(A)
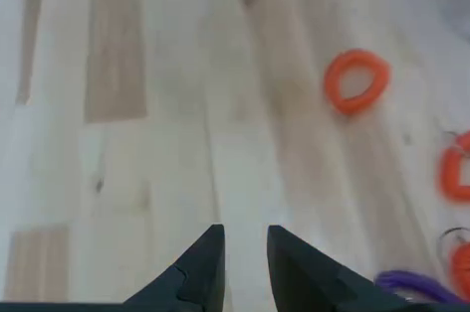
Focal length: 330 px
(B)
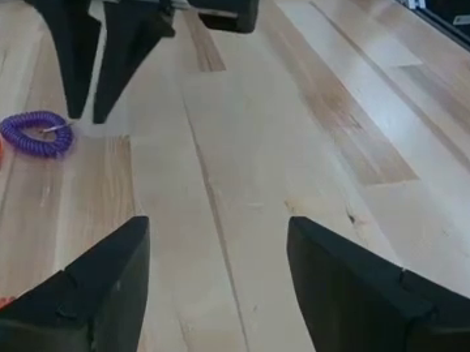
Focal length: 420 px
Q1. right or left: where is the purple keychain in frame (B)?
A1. left

